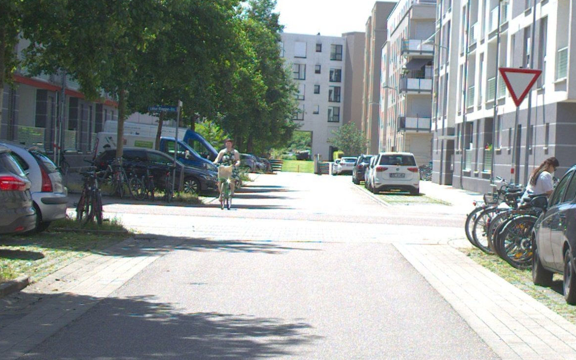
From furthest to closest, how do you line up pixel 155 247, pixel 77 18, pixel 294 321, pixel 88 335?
1. pixel 77 18
2. pixel 155 247
3. pixel 294 321
4. pixel 88 335

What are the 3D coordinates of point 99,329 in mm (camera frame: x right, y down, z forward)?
(-1556, 1227, 14036)

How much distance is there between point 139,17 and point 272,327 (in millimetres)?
15907

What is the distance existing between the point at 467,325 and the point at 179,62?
3660cm

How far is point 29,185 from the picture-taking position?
73.8 feet

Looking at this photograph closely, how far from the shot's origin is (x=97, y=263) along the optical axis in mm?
21799

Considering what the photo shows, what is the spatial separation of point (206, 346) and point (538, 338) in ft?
9.10

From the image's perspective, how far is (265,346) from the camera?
42.9 ft

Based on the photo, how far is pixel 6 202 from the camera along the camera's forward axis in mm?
22356

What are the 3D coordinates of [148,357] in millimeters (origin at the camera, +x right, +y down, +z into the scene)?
(-1004, 1270, 12176)

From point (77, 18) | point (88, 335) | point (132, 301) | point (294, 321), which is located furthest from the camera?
point (77, 18)

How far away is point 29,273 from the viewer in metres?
18.3

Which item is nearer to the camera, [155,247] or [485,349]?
[485,349]

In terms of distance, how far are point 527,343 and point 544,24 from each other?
45.2m

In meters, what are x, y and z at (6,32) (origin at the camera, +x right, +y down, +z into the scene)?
(-4.85, -2.53, 29.30)

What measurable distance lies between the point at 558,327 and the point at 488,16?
6385 cm

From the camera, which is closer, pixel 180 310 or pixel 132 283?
pixel 180 310

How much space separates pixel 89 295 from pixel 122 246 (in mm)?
8082

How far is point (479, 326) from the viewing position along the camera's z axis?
48.0ft

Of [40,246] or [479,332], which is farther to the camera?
[40,246]

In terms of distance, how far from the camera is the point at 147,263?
21809 mm

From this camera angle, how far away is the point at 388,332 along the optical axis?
14.0 m

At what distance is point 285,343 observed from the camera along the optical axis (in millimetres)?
13163
